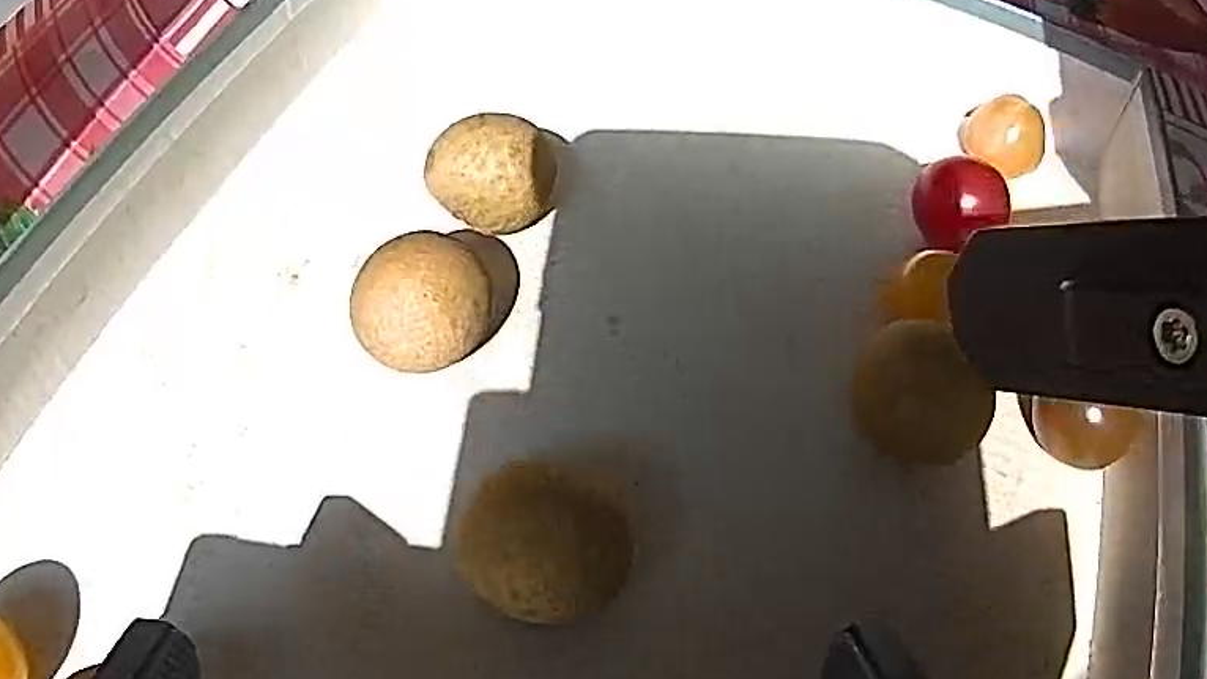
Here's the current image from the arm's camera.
> Which side is the brown longan on compared to the tray @ 344,54 in the image, right or left?
right
> depth relative to the camera, the tray @ 344,54 vs the brown longan: farther or closer?
farther
> is the tray @ 344,54 down or up from the brown longan in the frame
up
> Would the brown longan turn out too wide for fingers spreading to 0.01 meters?
yes
